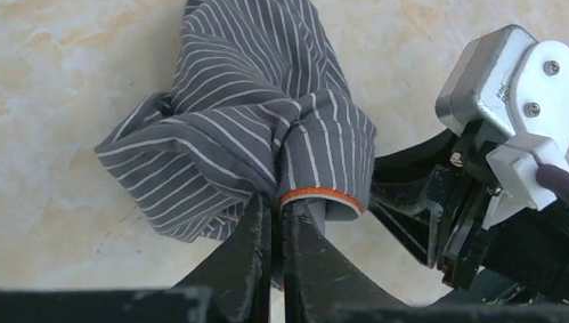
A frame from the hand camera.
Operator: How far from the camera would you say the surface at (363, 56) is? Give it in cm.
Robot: 37.0
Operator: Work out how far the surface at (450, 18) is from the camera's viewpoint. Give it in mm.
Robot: 420
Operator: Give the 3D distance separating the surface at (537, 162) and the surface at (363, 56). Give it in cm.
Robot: 22.5
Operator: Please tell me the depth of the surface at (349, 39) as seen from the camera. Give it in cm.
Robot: 36.7
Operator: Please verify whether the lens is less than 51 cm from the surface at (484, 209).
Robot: yes
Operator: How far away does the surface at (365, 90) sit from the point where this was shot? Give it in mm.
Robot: 366
